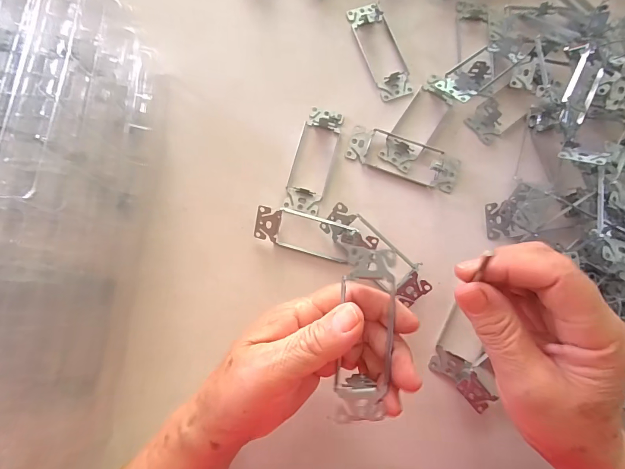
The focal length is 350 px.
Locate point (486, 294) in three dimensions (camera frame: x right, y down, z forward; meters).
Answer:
(0.095, 0.033, 0.189)

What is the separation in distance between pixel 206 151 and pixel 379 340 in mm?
237

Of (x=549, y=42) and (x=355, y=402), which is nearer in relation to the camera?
(x=355, y=402)

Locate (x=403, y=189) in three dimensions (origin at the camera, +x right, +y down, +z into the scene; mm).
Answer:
(87, -43, 333)

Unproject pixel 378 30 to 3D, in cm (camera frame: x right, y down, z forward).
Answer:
(6.8, -20.9, 35.7)

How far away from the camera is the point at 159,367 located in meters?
0.300

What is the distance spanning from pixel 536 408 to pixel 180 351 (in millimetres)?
264

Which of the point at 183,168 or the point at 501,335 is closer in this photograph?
the point at 501,335

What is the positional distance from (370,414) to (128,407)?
20.9 cm

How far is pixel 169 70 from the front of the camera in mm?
336

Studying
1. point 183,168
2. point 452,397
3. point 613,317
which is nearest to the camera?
point 613,317

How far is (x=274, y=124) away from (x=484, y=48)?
0.740 feet

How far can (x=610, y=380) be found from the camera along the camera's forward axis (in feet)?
0.578

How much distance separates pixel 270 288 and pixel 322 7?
293 mm

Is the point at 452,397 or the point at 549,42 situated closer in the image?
the point at 452,397

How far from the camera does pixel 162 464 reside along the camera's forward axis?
222 mm

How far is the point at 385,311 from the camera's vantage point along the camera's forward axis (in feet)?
0.739

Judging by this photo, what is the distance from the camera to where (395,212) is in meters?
0.330

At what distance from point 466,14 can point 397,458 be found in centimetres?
43.2

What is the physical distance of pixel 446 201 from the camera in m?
0.330

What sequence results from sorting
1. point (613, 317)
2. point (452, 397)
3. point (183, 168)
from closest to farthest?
point (613, 317) < point (452, 397) < point (183, 168)

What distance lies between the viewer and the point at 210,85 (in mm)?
345

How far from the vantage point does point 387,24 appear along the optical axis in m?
0.357
